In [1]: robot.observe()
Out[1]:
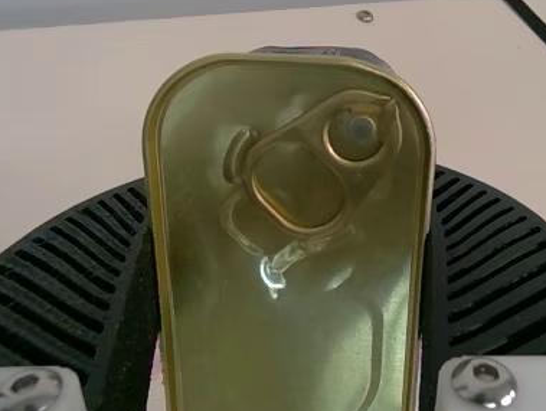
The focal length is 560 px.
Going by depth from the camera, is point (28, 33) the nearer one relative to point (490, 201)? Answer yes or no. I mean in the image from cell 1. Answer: No.
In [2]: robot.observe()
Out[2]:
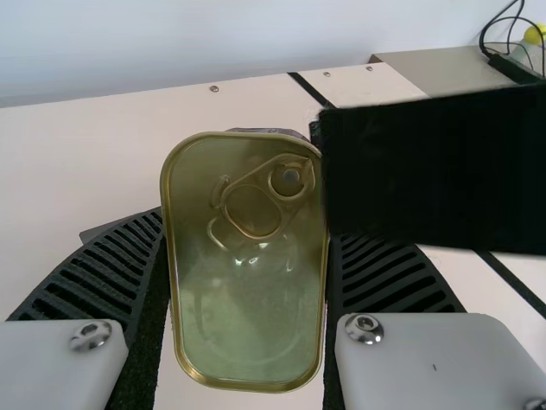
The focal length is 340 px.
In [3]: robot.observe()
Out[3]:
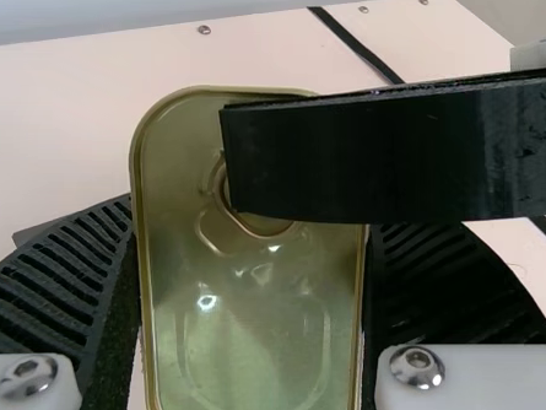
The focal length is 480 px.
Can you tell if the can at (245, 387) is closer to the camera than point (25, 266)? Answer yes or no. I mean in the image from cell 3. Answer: No.
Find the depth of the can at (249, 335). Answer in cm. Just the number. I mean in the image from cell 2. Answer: 11.5
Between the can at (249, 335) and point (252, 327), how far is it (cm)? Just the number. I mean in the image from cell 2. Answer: 0.3
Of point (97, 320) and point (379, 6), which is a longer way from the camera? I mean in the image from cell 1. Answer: point (379, 6)
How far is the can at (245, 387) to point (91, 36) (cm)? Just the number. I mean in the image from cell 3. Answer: 44.4
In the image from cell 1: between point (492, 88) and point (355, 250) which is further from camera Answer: point (492, 88)
